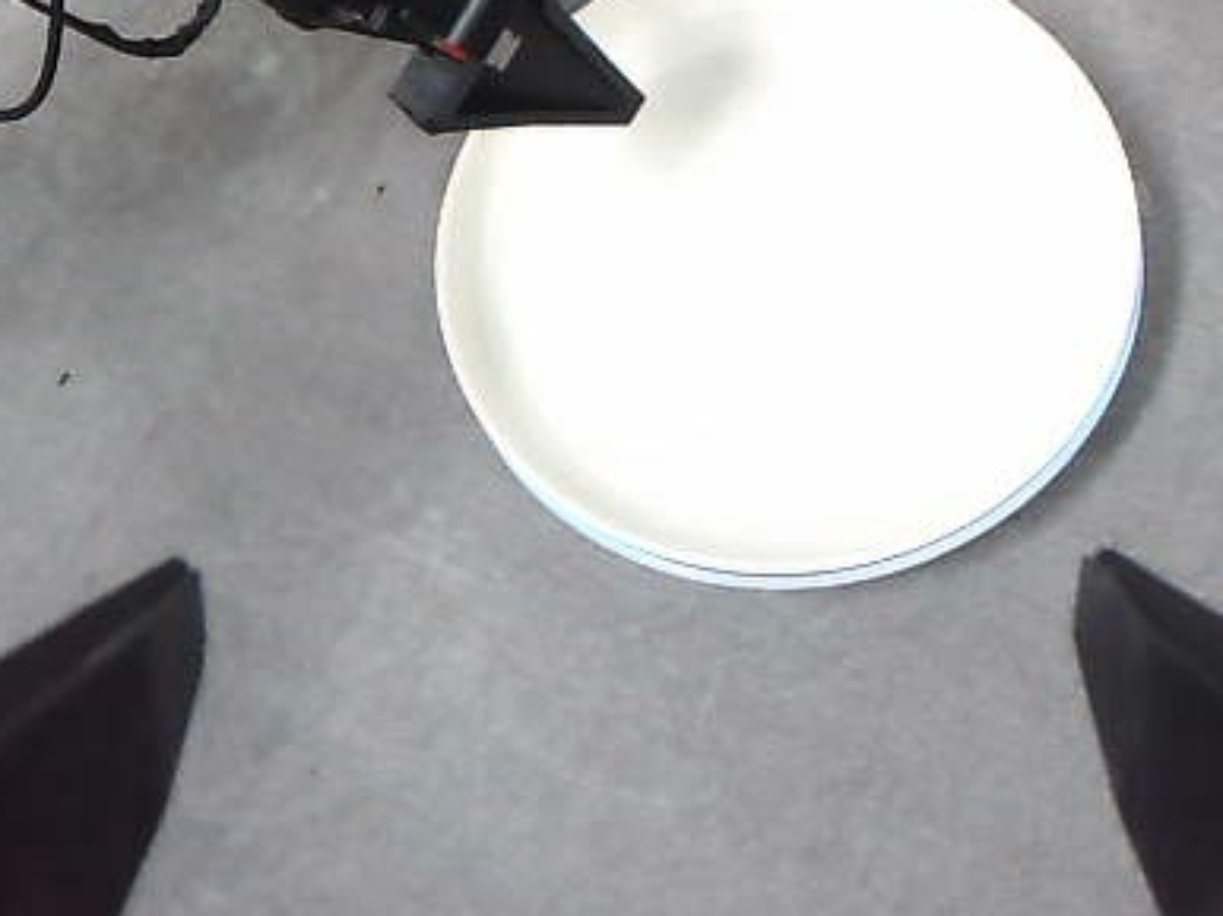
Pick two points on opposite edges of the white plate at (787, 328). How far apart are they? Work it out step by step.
True span ≈ 20.6 cm
Edges: (575, 521), (1023, 12)
Span in pixels = √((1023 − 575)² + (521 − 12)²) = 678 px
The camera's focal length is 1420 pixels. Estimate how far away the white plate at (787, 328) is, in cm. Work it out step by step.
Depth = focal length × true span ÷ span in pixels = 1420 × 20.6 ÷ 678 = 43.1 cm
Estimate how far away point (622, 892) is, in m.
0.36
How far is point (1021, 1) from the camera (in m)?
0.48
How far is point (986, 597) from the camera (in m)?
0.38
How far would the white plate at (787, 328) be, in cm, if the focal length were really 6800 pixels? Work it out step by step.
Depth = focal length × true span ÷ span in pixels = 6800 × 20.6 ÷ 678 = 206.6 cm
